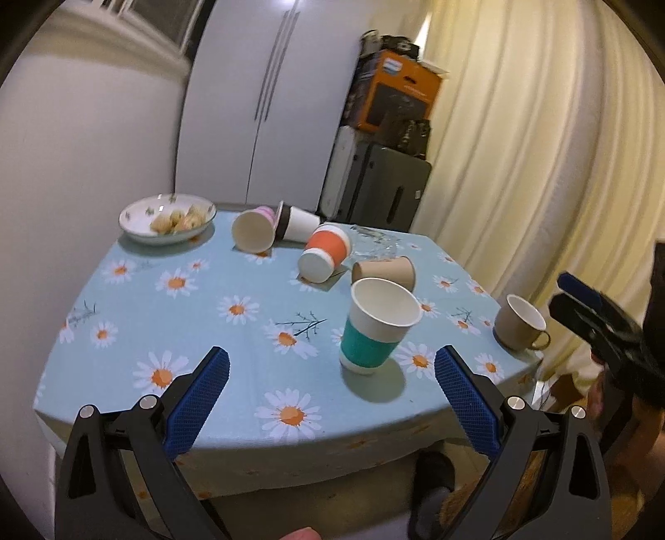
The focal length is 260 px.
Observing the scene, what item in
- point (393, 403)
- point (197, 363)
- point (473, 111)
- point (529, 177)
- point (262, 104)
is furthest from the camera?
point (262, 104)

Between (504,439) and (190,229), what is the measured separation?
1.484ft

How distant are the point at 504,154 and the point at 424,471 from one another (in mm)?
1245

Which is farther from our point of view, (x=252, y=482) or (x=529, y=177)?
(x=529, y=177)

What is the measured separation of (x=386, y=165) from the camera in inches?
47.46

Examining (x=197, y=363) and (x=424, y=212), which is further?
(x=424, y=212)

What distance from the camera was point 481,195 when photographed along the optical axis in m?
1.03

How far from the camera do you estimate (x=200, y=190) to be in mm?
1435

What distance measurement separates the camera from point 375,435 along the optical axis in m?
0.23

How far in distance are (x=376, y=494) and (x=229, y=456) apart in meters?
0.51

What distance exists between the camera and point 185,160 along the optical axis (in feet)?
4.22

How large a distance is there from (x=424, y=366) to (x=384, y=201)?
1155 millimetres

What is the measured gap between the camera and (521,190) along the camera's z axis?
0.80 meters

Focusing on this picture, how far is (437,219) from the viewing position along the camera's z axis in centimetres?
129.6

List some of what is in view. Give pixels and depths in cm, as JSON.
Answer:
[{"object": "teal-and-white paper cup", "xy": [376, 326], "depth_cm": 22.7}, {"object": "table", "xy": [199, 290], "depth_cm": 31.6}, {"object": "beige mug", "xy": [519, 327], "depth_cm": 34.7}]

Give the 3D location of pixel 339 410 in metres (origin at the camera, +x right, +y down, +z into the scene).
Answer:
(0.006, 0.131, 0.230)

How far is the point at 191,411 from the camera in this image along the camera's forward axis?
71 millimetres

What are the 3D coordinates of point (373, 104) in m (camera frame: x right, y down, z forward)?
(0.220, -0.976, 1.191)
